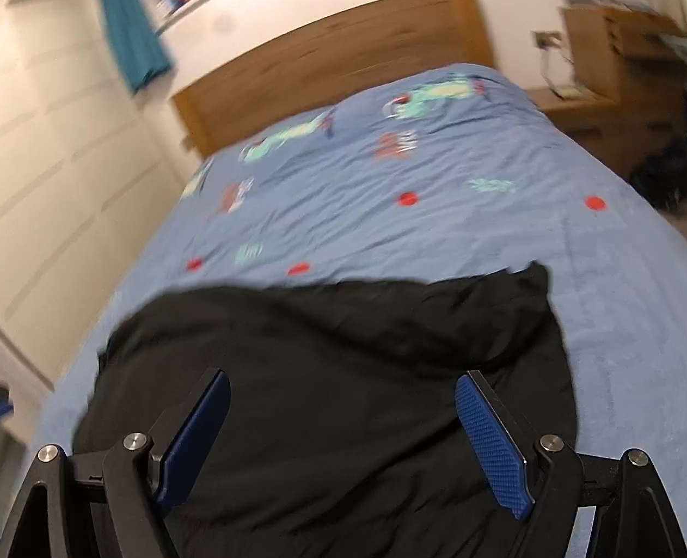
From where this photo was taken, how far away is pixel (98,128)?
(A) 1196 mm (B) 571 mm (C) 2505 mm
A
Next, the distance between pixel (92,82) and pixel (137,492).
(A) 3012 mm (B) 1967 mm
B
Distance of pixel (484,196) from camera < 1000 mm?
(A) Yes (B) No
A
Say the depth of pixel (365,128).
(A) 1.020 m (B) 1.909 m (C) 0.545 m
A
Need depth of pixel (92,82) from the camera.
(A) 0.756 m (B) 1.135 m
B
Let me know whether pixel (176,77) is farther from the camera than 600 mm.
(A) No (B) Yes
B
